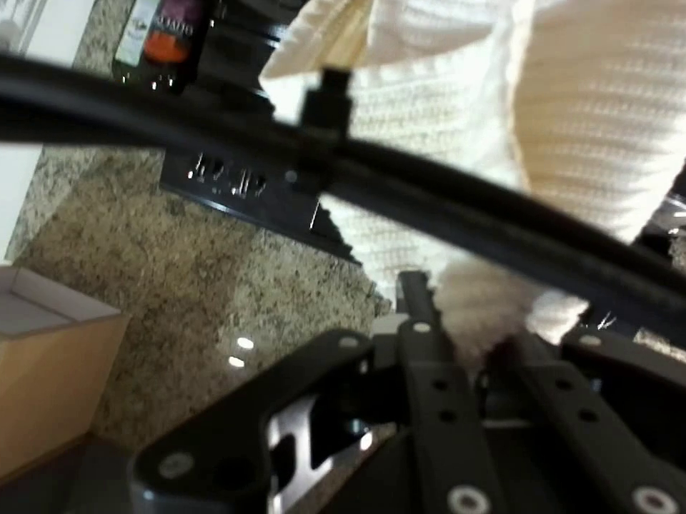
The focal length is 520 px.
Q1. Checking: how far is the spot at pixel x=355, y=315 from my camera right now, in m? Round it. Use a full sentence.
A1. Seen from the camera, the spot at pixel x=355, y=315 lies at a depth of 0.83 meters.

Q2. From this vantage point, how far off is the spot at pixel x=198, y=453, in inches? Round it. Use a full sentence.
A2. From the lens, the spot at pixel x=198, y=453 is about 3 inches away.

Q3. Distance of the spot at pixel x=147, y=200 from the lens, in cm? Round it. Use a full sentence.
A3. The spot at pixel x=147, y=200 appears at a camera distance of 90 centimeters.

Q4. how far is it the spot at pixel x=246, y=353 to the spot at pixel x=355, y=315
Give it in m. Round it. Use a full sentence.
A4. Measured in 3D, the distance from the spot at pixel x=246, y=353 to the spot at pixel x=355, y=315 is 0.20 meters.

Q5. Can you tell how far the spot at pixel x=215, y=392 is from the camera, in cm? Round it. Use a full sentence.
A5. From the viewpoint of this photo, the spot at pixel x=215, y=392 is 89 centimeters away.

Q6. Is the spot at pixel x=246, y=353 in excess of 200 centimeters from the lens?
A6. no

